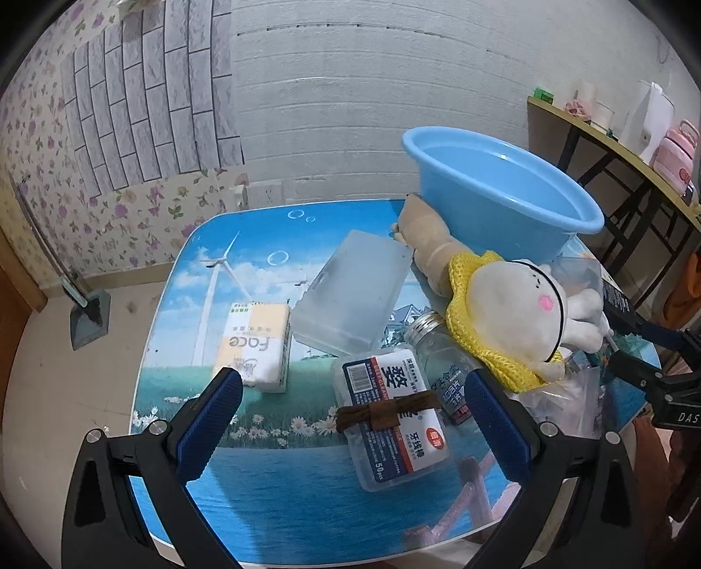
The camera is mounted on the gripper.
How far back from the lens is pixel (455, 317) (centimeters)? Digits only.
14.5
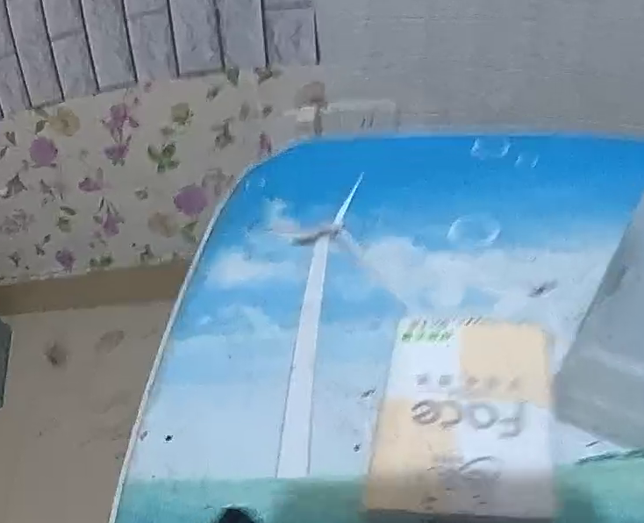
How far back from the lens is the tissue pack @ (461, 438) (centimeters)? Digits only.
12.1
